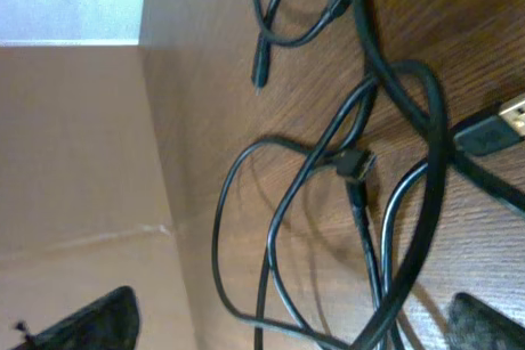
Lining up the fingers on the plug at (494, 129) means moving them sixty-six millimetres to the right and thirty-three millimetres up.
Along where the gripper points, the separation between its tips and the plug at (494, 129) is forty-six millimetres.
